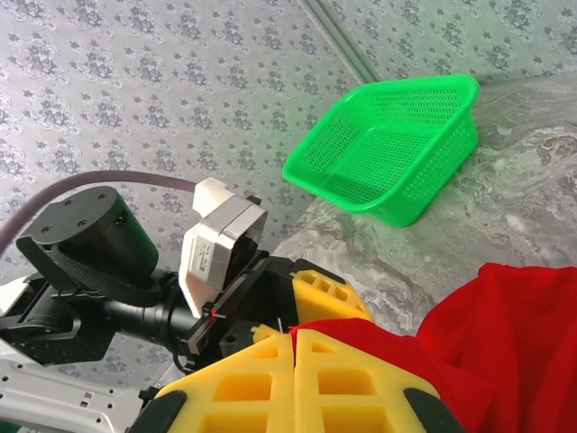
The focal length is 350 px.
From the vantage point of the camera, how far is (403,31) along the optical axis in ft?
2.242

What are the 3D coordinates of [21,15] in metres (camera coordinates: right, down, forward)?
(-0.441, -0.330, 0.574)

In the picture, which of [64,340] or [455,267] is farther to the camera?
[455,267]

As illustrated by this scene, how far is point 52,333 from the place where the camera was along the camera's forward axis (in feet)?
0.853

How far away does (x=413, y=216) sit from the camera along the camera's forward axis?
52.5cm

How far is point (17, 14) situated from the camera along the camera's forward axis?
57.2cm

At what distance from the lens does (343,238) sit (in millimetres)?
639

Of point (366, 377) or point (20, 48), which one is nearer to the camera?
point (366, 377)

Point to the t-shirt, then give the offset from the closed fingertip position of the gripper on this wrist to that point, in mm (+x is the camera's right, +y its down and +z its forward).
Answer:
[505,343], offset (182, 72, 203)

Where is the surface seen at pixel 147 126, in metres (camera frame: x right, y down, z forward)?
(-0.278, -0.176, 0.685)

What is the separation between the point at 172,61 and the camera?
2.234ft

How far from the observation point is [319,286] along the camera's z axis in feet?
0.792

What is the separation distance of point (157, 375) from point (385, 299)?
1.923 feet

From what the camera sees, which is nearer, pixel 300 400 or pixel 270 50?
pixel 300 400

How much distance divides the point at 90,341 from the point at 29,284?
95 mm

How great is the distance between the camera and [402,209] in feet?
1.664

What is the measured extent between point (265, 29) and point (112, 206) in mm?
659

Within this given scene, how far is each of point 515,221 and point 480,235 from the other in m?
0.042
